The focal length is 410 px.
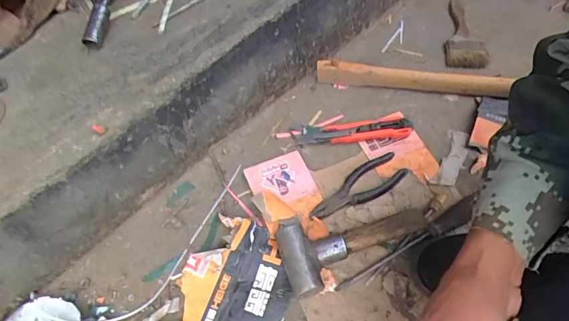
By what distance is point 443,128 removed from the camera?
2.172ft

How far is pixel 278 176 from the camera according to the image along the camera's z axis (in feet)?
2.03

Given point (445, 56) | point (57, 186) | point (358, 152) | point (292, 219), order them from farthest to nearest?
point (445, 56), point (358, 152), point (292, 219), point (57, 186)

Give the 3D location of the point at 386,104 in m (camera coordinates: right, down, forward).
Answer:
(0.172, -0.094, 0.688)

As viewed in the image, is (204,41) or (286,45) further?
(286,45)

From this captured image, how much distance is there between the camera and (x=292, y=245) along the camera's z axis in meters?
0.52

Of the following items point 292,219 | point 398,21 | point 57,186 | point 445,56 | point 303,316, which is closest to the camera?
point 57,186

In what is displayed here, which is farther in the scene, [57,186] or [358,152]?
[358,152]

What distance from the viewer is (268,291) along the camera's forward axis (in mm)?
534

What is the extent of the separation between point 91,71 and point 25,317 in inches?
12.62

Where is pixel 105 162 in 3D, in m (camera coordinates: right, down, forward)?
(-0.218, 0.003, 0.498)

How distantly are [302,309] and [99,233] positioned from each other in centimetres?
29.7

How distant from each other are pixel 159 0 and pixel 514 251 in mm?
558

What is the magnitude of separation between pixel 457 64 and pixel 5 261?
2.387 feet

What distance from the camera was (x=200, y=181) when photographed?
0.63m

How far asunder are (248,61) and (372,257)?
12.79 inches

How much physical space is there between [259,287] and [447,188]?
12.13 inches

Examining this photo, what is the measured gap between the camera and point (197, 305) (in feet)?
1.71

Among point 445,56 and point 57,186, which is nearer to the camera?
point 57,186

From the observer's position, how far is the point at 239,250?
21.17 inches

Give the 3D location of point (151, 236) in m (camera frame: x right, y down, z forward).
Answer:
(-0.191, 0.109, 0.588)

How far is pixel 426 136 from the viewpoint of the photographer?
0.66m

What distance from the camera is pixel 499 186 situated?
34.3 centimetres
